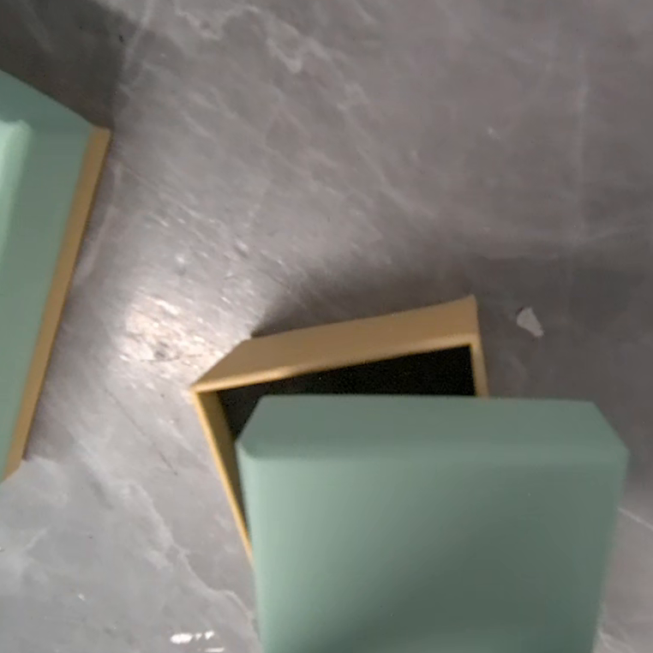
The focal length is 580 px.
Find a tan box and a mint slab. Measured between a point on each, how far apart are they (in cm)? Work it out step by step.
Tan box: pixel (332, 362), depth ≈ 9.5 cm
Mint slab: pixel (452, 612), depth ≈ 8.1 cm
Difference in the image plane ≈ 3.8 cm
Depth difference = 9.5 − 8.1 = 1.4 cm
Straight-line distance = √(difference in the image plane² + depth difference²) = √(3.8² + 1.4²) = 4.0 cm
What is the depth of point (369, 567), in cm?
7.9
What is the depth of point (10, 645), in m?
0.155
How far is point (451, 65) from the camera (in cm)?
9.9
